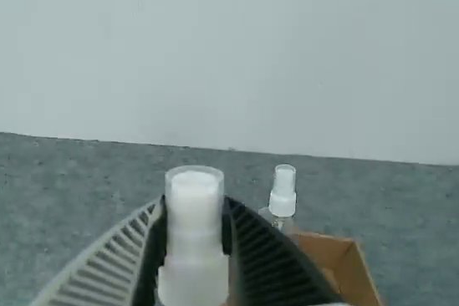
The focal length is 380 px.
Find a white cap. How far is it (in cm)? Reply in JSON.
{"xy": [282, 204], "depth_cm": 31.8}
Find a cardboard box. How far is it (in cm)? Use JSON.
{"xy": [338, 257], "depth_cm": 41.9}
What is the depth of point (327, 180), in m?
0.569
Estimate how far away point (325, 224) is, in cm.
49.2
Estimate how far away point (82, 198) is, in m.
0.430
